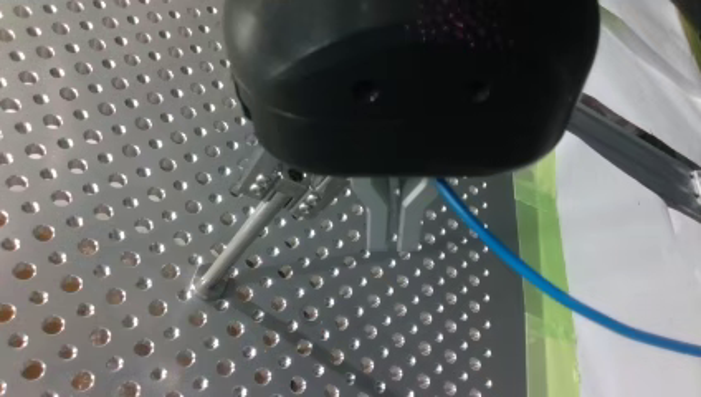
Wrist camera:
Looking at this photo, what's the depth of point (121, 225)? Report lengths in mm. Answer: 259mm
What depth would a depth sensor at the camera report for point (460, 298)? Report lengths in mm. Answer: 351mm
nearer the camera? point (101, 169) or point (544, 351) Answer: Point (101, 169)
